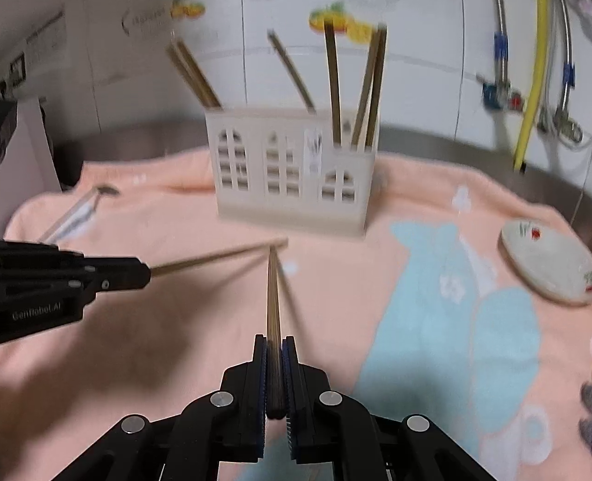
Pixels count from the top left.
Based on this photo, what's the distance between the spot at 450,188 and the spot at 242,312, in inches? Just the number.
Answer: 14.0
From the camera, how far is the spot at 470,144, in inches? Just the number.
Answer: 14.6
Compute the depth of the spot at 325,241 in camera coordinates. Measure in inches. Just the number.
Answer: 12.9
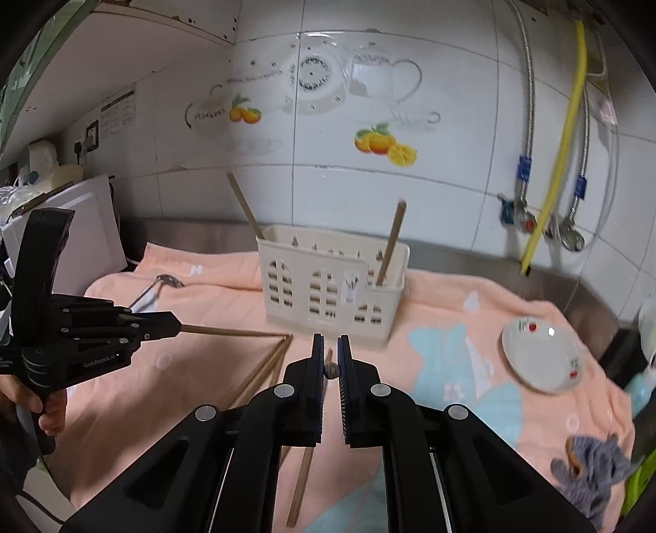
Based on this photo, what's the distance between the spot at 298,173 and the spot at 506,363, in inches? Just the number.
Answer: 18.5
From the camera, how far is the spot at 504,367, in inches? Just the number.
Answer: 12.2
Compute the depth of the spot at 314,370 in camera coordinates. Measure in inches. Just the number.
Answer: 3.5
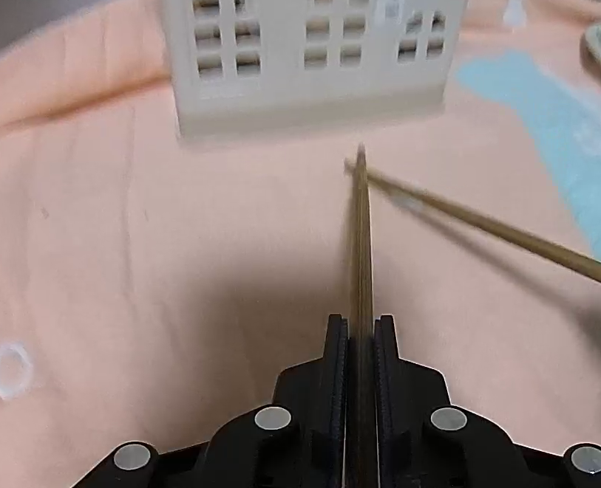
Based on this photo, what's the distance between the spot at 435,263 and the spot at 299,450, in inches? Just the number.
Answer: 6.3
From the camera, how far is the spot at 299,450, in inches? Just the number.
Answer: 3.1
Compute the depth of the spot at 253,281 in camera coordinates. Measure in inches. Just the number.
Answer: 8.3
